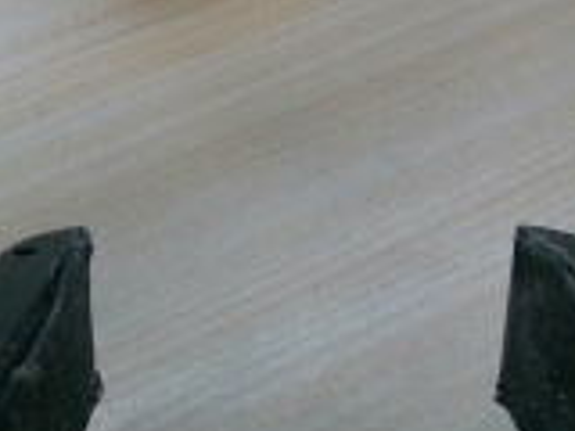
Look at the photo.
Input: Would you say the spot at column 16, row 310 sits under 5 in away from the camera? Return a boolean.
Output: True
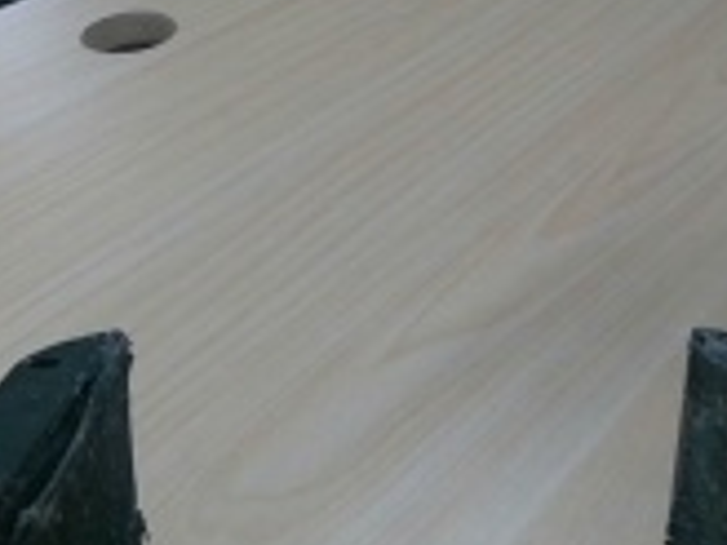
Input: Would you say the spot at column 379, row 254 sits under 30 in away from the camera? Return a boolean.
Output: True
